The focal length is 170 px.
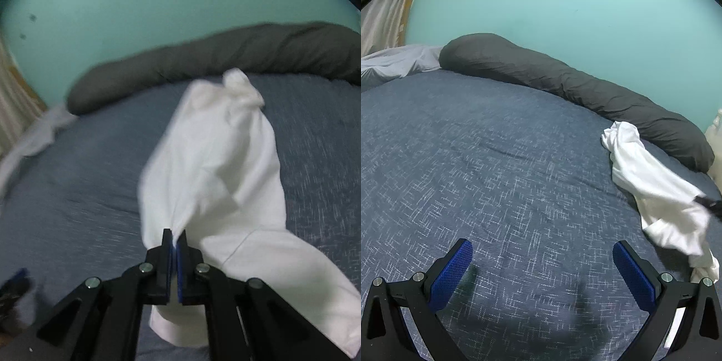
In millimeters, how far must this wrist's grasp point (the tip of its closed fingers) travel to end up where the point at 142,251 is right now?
138

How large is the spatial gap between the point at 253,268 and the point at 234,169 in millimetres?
110

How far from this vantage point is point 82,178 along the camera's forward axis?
1.428 ft

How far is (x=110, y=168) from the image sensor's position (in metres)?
0.410

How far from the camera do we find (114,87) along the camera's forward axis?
73.0 centimetres

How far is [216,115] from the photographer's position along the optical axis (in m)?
0.228

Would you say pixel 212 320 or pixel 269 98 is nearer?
pixel 212 320

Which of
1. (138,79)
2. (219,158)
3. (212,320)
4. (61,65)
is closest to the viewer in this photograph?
(212,320)

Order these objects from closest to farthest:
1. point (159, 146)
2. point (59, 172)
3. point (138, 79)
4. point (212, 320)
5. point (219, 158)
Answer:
point (212, 320) < point (219, 158) < point (159, 146) < point (59, 172) < point (138, 79)

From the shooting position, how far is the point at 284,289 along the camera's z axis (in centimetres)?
11.9

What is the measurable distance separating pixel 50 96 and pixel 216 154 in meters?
1.927

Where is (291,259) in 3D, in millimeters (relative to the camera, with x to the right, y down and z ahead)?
(116, 79, 135)

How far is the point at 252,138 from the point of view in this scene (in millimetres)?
212

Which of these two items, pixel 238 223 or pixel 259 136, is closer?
pixel 238 223

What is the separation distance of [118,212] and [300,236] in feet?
0.988

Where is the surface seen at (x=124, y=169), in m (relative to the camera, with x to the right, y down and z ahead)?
(-0.127, -0.026, 0.382)

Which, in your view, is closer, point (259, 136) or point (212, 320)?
point (212, 320)

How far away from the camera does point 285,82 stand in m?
0.439

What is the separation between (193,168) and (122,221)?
0.584 feet

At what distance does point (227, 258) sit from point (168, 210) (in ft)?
0.250

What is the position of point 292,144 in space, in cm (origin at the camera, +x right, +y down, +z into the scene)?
(21.3, -7.1, 27.2)

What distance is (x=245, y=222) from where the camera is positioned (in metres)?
0.169

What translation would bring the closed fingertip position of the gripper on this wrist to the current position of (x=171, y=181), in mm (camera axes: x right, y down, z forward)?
(-5, -43, 60)

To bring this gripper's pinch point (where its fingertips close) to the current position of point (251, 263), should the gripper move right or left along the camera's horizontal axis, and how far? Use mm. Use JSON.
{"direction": "right", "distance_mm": 74}

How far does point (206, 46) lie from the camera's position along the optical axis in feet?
1.823

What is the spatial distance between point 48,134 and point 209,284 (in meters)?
1.305

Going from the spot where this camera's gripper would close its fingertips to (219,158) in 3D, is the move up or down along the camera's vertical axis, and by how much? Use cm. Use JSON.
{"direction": "up", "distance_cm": 7.0}
